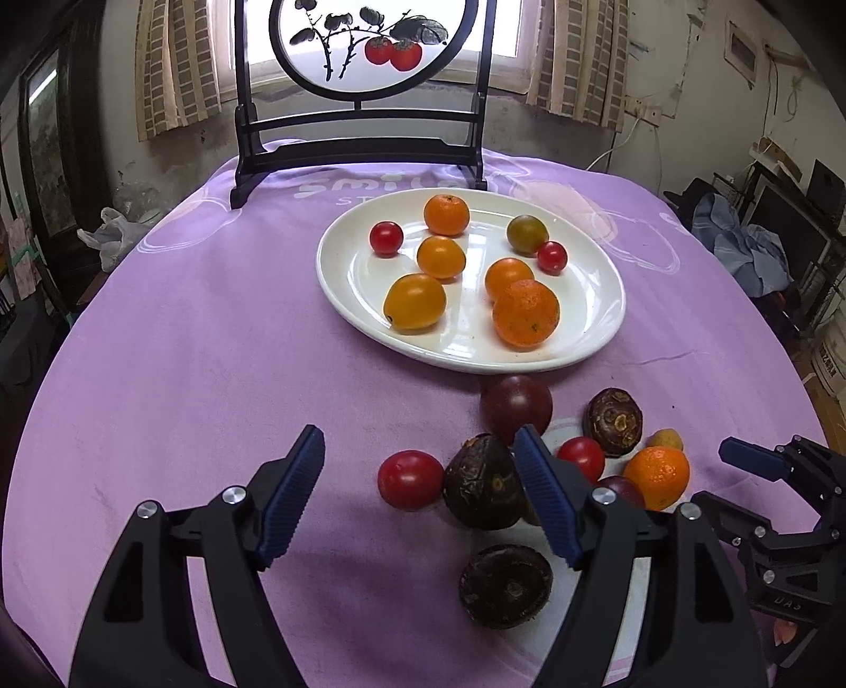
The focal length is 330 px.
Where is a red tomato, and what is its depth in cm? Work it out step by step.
Pixel: (410, 479)
Edge pixels: (377, 480), (443, 480)
Size in the image = 443 - 377 = 66 px
True size ≈ 3.0 cm
Distance = focal length * true size / size in the image = 330 * 3.0 / 66 = 15.0 cm
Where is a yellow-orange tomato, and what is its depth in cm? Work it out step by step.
Pixel: (442, 259)
Edge pixels: (416, 257), (465, 257)
Size in the image = 465 - 416 = 49 px
True size ≈ 3.8 cm
Distance = focal length * true size / size in the image = 330 * 3.8 / 49 = 25.6 cm
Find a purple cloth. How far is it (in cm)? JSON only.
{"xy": [212, 345], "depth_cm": 20.6}
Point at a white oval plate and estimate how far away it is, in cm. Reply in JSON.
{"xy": [357, 280], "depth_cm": 25.5}
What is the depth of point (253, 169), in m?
0.399
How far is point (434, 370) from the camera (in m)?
0.208
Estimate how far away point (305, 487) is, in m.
0.094
